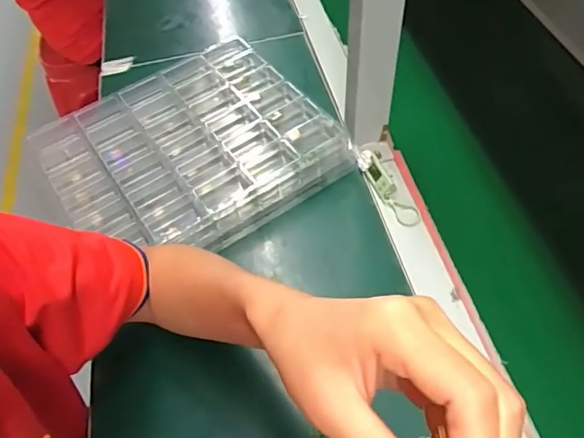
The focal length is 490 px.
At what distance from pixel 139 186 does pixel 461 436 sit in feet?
1.436

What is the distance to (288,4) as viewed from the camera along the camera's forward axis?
29.59 inches

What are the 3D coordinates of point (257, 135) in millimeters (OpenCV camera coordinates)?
(-39, -95, 560)

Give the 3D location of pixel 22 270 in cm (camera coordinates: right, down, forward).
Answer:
(-16.4, 3.1, 29.9)

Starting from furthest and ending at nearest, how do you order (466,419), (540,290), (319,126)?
(540,290) > (319,126) > (466,419)

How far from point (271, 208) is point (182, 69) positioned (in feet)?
0.779

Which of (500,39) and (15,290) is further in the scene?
(500,39)

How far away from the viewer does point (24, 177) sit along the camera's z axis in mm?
555

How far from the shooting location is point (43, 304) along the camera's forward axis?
11.97 inches

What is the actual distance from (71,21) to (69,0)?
49 millimetres

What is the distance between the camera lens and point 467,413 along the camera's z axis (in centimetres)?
16.1

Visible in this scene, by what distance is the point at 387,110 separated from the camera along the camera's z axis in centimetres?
55.2

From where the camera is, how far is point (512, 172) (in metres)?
0.893

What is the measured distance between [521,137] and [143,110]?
626 millimetres

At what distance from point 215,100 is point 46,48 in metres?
0.806

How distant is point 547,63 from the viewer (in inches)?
28.74

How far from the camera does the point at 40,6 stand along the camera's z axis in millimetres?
1014

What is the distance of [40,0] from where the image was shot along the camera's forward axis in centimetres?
100.2

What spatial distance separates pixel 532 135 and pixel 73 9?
923 millimetres

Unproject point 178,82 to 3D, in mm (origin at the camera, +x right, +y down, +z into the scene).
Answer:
(-143, -172, 619)

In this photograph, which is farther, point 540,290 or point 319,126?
point 540,290

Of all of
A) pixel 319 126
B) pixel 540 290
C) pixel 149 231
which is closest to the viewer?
pixel 149 231

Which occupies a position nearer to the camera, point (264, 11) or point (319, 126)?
point (319, 126)
